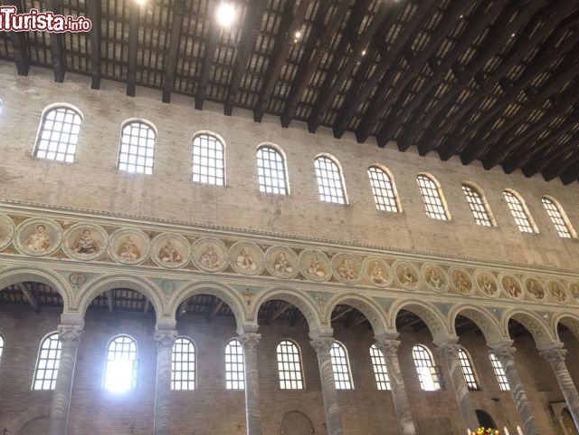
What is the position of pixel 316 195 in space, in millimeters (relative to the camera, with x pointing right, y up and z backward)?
(1073, 897, -17882)

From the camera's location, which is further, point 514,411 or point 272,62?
point 514,411

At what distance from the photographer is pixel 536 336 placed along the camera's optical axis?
18.8m

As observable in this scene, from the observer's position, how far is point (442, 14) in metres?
16.3

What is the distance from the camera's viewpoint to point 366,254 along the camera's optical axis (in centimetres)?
1707

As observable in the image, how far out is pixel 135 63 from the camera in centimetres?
1588

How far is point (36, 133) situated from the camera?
14.8 meters

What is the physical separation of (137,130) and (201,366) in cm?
993

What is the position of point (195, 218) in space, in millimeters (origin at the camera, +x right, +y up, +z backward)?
(-3245, -46, -15255)

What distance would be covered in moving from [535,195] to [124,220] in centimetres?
2040

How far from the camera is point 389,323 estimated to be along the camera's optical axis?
15882 mm

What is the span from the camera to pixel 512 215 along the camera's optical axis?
21.8m

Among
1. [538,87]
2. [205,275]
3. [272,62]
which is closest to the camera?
[205,275]

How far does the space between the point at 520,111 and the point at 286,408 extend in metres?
16.5

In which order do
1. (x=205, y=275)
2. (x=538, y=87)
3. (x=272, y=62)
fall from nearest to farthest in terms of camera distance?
(x=205, y=275) → (x=272, y=62) → (x=538, y=87)

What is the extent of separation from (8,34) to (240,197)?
32.1 ft

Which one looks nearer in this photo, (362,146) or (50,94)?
(50,94)

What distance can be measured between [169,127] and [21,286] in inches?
303

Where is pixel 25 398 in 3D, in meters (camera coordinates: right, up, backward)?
(-9.49, -6.49, -15.73)

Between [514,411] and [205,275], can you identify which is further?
[514,411]

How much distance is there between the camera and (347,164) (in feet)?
64.2

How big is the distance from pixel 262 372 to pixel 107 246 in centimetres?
933

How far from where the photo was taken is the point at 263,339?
20060 millimetres
